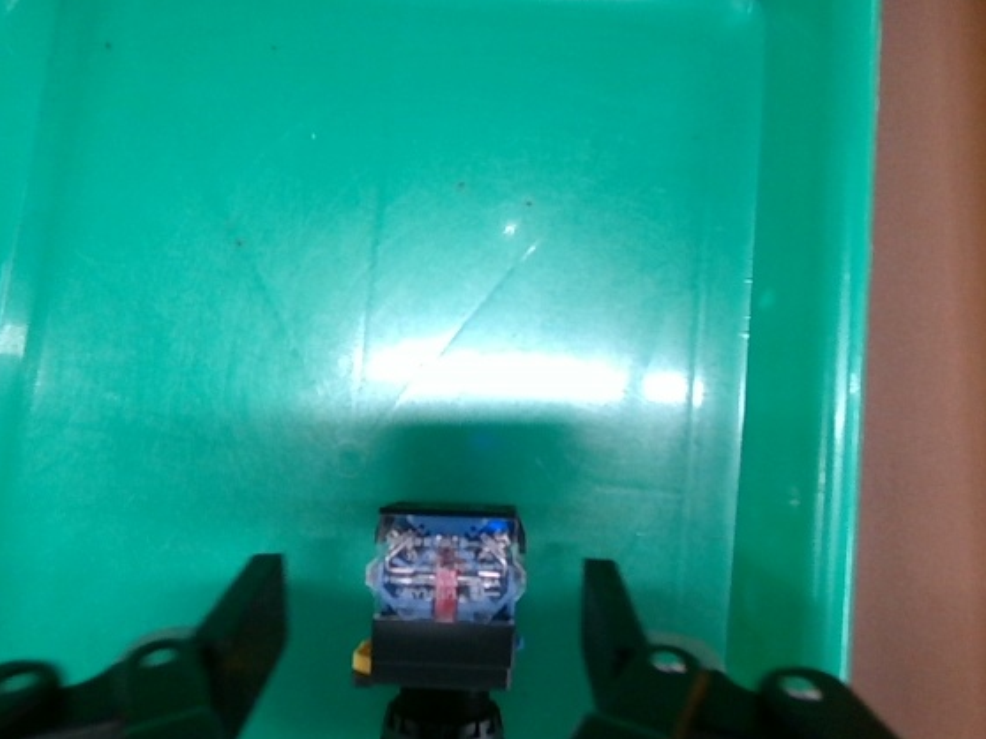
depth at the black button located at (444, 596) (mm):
155
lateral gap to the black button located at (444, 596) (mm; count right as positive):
+2
